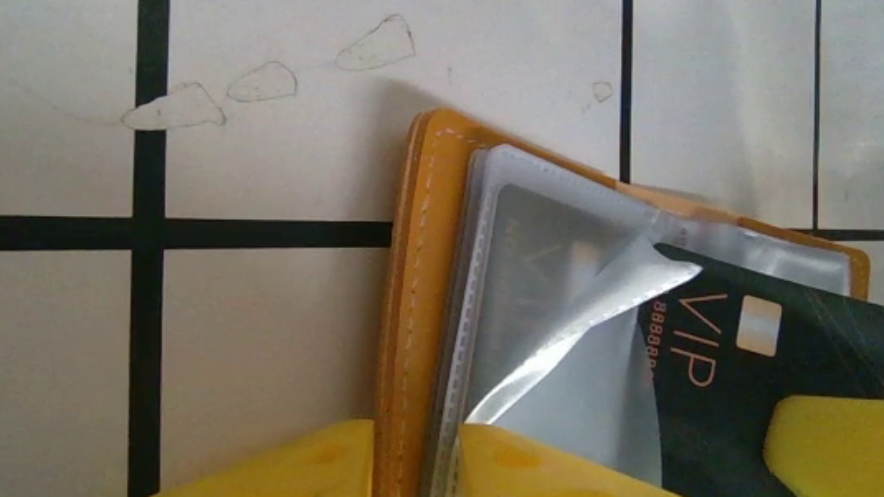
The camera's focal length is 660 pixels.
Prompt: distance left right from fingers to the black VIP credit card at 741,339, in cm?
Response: right: 6.5cm

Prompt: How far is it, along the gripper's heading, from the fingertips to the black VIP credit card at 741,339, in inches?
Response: 1.4in

